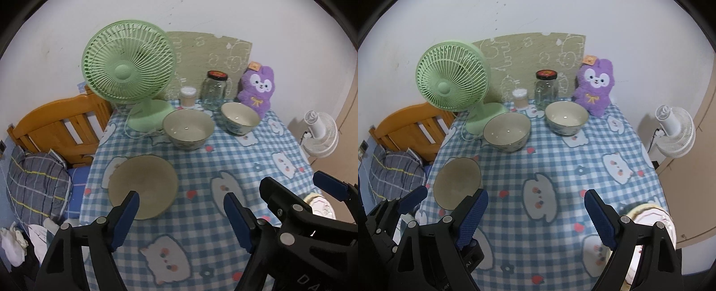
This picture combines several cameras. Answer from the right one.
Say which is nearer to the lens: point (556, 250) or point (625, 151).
point (556, 250)
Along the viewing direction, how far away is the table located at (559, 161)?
35.7 cm
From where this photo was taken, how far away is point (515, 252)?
22.5 cm
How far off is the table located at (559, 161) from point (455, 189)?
27.2 cm
